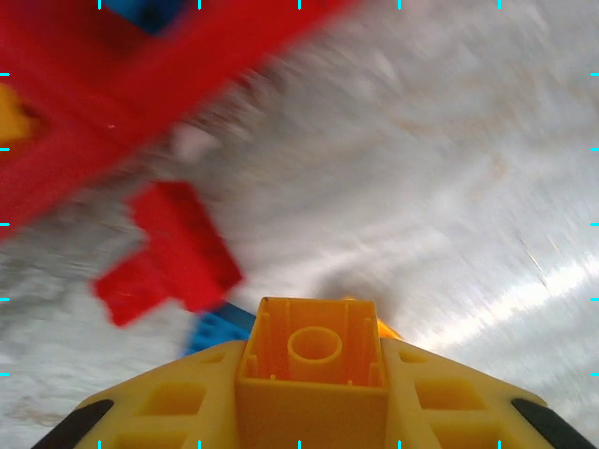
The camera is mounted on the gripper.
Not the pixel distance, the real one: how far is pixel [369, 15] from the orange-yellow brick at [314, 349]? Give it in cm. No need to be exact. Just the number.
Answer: 15
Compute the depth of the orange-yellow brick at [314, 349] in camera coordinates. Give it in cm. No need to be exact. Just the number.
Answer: 9
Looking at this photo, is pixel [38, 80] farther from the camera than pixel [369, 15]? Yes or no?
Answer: no
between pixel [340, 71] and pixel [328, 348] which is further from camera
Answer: pixel [340, 71]
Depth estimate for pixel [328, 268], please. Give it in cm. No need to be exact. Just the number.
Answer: 19
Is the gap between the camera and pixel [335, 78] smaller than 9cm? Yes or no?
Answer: no
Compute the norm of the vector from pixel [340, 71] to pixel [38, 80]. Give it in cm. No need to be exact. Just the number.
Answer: 12
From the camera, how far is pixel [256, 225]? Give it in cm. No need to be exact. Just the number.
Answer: 19
